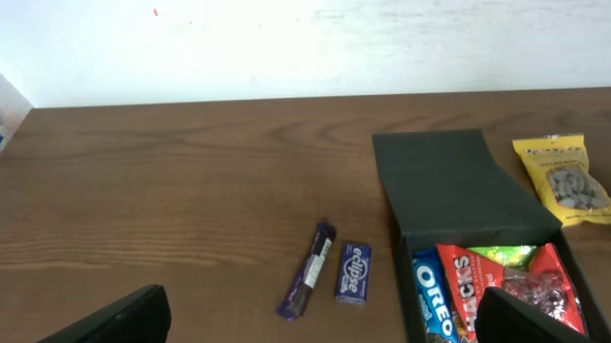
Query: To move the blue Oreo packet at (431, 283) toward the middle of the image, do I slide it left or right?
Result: left
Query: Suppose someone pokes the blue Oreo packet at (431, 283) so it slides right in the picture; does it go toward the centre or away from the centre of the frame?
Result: away from the centre
